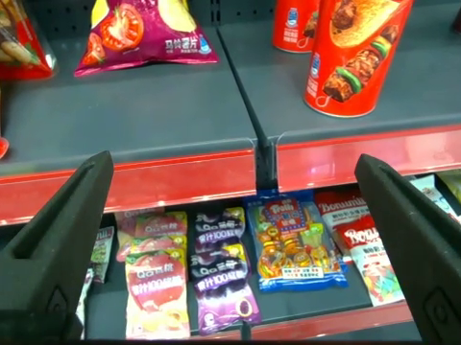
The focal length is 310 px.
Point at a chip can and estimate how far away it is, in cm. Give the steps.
Pixel: (361, 24)
Opposite edges: (314, 47), (391, 61)
Apparent size = √((391 - 314)² + (61 - 47)²) = 78 px
True size ≈ 6.2 cm
Distance from the camera = focal length · true size / apparent size = 310 · 6.2 / 78 = 24.6 cm
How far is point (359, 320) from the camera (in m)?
0.576
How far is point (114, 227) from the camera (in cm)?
71.8
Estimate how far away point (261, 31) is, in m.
0.436
